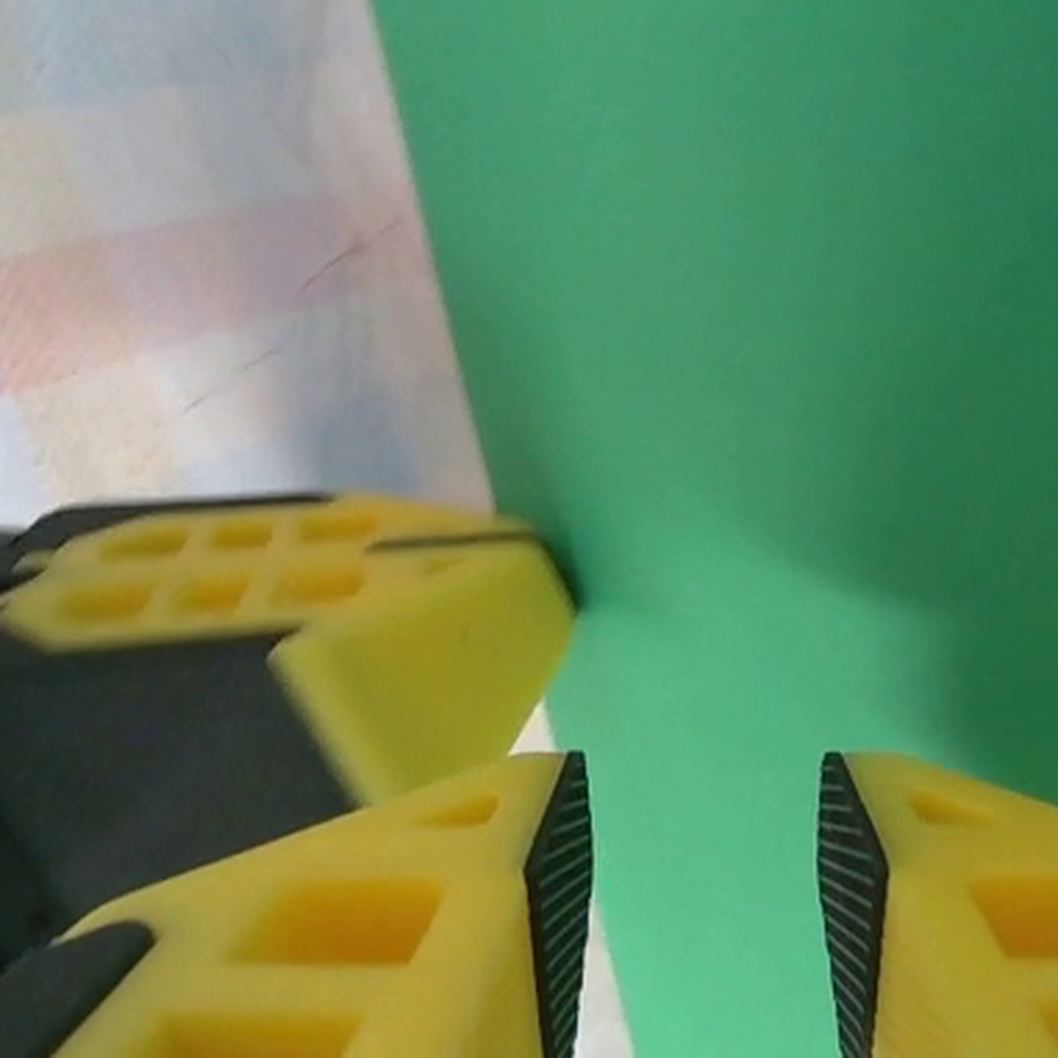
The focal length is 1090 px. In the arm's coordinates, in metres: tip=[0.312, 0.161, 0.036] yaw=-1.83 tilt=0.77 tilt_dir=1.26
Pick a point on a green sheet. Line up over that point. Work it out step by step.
Green sheet: pixel (740, 56)
Where the gripper would land: (890, 658)
Gap right in the picture ≈ -0.020 m
Gap up in the picture ≈ 0.058 m
Picture right, in the arm's axes = (cos(yaw), sin(yaw)) = (cos(-1.83), sin(-1.83)) = (-0.256, -0.967)
Picture up, in the arm's axes = (-sin(yaw), cos(yaw)) = (0.967, -0.256)
Move = gap right × picture right + gap up × picture up = -0.020 × (-0.256, -0.967) + 0.058 × (0.967, -0.256) = (0.061, 0.004) m
Target = tip + move = (0.312, 0.161) + (0.061, 0.004) = (0.373, 0.165) m
Distance to move = √(0.061² + 0.004²) = 0.061 m
Lined up to begin with (within 0.02 m)? 0.061 ≥ 0.02, so no
